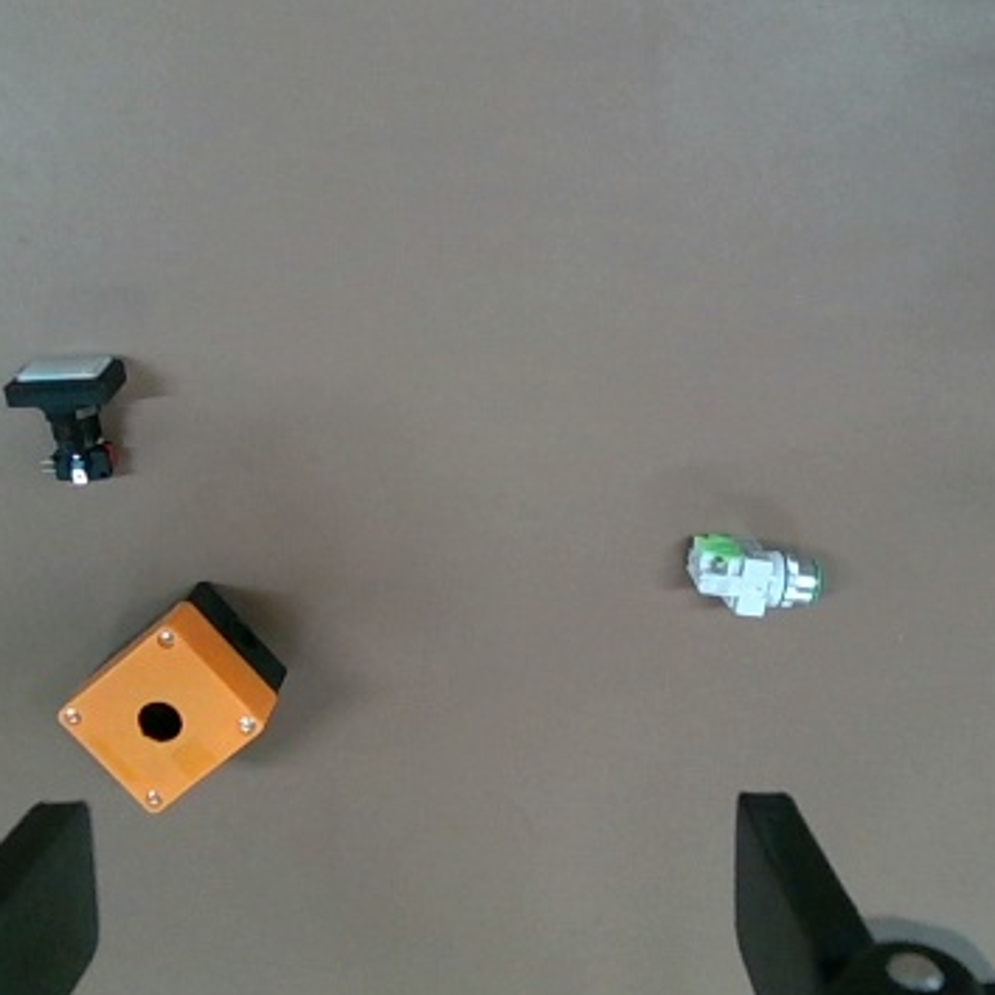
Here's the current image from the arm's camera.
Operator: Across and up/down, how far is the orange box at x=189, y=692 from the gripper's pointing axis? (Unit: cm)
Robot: Go 13.5 cm to the left and 10.5 cm down.
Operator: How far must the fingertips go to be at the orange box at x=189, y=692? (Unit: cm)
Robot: Something like 39.3 cm.
